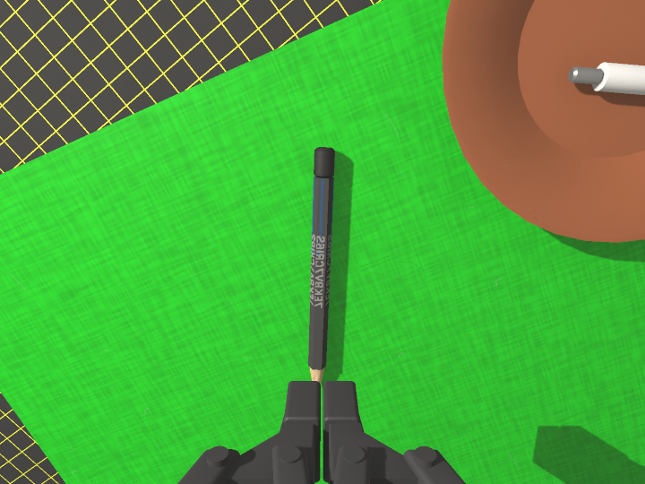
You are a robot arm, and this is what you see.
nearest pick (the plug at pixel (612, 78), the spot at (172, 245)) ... plug at pixel (612, 78)
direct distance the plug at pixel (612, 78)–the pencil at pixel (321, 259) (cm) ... 12.6
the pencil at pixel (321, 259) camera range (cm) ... 19.0
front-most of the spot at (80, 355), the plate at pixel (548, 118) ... plate at pixel (548, 118)
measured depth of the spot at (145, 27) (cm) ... 17.4
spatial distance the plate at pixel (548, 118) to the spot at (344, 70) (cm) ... 8.2
